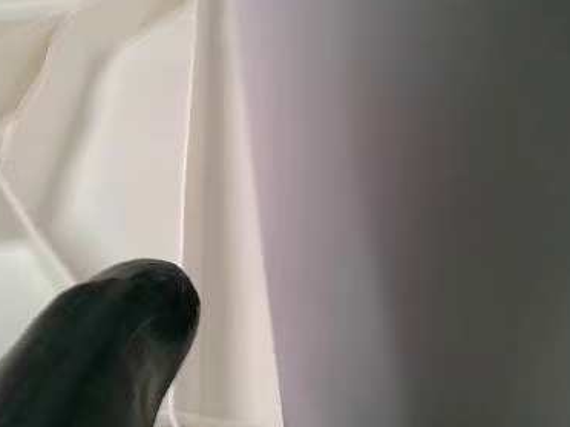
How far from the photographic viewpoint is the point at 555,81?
0.04m

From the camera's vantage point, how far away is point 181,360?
89 mm

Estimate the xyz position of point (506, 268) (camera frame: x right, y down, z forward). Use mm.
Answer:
(18, 5, 51)

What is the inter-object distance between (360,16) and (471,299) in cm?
2.5

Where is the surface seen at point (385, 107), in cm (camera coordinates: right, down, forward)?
(0.8, -0.8, 4.8)

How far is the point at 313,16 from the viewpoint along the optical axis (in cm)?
4.9

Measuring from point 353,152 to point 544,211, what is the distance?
1.6 centimetres

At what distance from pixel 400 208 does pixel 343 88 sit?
1.1 centimetres

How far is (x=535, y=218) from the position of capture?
0.159 ft

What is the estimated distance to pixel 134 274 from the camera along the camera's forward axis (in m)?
0.09

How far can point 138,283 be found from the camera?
8.5 cm

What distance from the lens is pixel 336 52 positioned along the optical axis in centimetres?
4.9

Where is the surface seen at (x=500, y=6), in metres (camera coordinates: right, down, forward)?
(0.015, -0.014, 0.042)

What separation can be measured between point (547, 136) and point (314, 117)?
19 millimetres

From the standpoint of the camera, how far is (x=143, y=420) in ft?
0.24

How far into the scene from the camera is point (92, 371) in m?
0.07

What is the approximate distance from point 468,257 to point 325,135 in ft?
0.05
